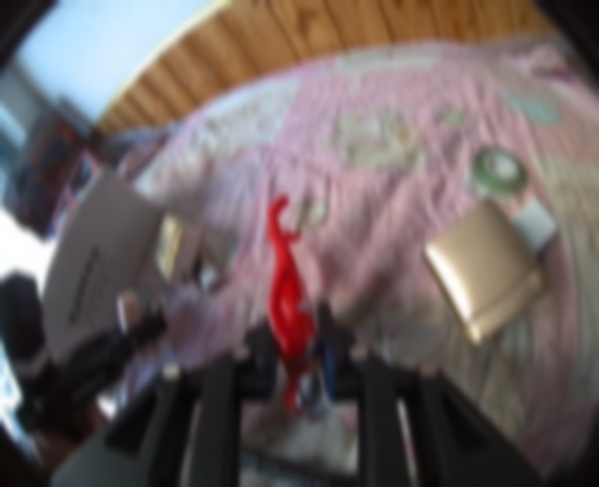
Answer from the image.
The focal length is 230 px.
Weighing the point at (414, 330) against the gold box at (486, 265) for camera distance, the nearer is the gold box at (486, 265).
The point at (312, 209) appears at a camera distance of 18.5 cm.
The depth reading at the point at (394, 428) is 4.2 cm.
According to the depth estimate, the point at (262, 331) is 9.2 cm from the camera.
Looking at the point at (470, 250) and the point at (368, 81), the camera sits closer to the point at (470, 250).
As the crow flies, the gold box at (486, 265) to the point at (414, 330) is 5.8 cm.
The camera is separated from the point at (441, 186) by 14.4 cm.
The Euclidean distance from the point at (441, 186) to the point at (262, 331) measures 15.6 cm.
